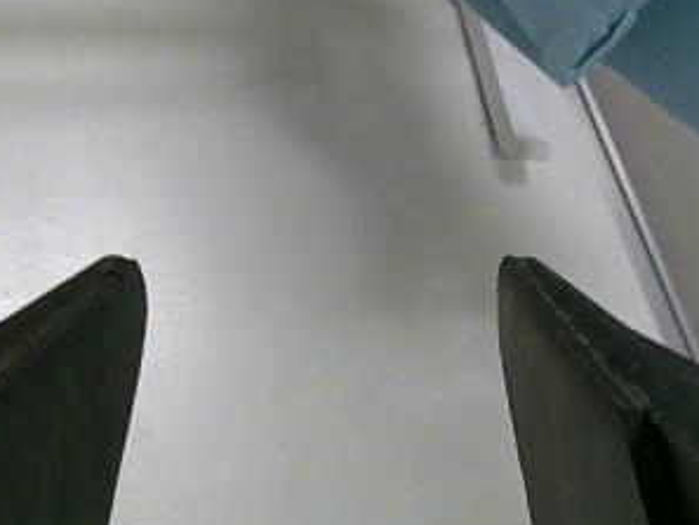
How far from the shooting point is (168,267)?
21.46 inches

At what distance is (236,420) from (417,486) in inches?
4.97

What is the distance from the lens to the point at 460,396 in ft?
2.05

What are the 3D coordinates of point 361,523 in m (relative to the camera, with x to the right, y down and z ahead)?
(0.007, 0.151, 0.553)

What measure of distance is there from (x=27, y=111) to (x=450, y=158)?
31.5 cm

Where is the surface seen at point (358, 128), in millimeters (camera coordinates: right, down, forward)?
(7, -98, 664)

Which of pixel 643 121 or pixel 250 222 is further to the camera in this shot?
pixel 643 121

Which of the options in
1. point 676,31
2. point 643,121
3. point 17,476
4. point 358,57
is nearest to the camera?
point 17,476

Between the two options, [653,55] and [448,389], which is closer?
[653,55]

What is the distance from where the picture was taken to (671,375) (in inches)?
3.73

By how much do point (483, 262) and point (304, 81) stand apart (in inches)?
7.32

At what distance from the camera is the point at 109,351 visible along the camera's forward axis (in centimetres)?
13.0

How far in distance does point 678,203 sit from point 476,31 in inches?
9.53

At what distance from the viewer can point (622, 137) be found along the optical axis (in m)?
0.85

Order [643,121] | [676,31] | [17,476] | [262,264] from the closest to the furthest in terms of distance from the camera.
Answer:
1. [17,476]
2. [676,31]
3. [262,264]
4. [643,121]

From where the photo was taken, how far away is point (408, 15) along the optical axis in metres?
0.74

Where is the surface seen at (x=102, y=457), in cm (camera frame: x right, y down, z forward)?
(-3.3, 2.6, 12.7)

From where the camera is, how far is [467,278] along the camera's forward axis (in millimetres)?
666

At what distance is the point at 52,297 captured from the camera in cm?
12.4

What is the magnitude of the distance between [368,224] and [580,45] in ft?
0.73

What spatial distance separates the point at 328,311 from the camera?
23.38 inches

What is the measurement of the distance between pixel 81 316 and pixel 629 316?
2.234ft

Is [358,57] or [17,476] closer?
[17,476]
